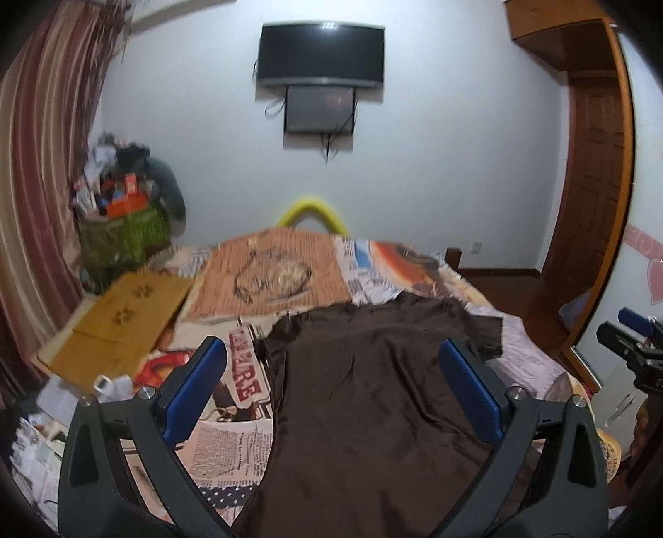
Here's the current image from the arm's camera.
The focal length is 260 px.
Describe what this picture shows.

A dark brown shirt lies spread out on a bed with a patterned cover, with blue-padded gripper jaws in the foreground and a screen mounted on the pale wall behind.

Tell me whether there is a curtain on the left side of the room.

Yes, a striped curtain hangs on the left.

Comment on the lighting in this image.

Fairly even indoor light, with darkened corners.

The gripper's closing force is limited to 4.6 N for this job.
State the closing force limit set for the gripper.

4.6 N

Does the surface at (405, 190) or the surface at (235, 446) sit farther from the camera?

The surface at (405, 190)

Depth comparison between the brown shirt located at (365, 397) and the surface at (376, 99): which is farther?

The surface at (376, 99)

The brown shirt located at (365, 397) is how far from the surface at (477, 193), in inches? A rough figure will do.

69 inches

